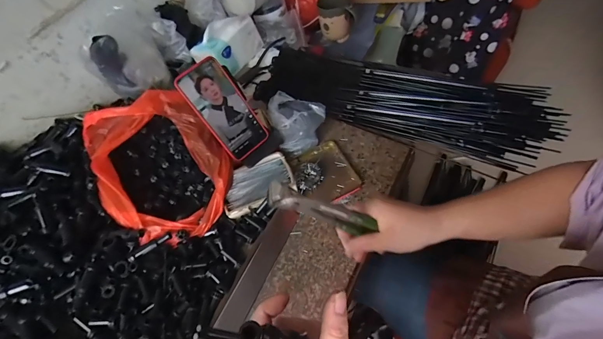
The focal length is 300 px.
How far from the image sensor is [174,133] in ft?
1.80

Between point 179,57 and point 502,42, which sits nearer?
point 179,57

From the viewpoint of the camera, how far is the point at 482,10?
1089 millimetres

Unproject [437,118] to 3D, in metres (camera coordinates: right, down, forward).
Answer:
(0.232, -0.087, 0.512)

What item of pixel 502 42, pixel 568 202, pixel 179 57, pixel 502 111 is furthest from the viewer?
pixel 502 42

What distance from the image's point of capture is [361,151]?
21.96 inches

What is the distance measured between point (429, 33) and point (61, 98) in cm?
121.8

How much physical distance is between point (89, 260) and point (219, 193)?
22.3 cm

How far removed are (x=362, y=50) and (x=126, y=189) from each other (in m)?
0.67

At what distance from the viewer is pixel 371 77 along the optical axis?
0.60m

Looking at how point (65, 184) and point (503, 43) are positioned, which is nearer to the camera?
point (65, 184)

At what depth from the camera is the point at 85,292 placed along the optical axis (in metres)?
0.44

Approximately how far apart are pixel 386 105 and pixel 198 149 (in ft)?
1.13

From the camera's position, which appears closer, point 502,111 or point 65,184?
point 502,111

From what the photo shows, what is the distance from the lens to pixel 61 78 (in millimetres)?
619

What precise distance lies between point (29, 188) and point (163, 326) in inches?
13.29

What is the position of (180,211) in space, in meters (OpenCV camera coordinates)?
(-0.205, 0.071, 0.510)

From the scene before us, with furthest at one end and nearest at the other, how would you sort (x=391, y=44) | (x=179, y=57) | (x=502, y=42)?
(x=502, y=42)
(x=391, y=44)
(x=179, y=57)

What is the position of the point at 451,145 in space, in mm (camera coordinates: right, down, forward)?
(257, -40, 516)

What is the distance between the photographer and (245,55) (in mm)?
716

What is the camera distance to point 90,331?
41.9 centimetres

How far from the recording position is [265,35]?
74.6 cm

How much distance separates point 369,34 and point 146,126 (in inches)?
24.47
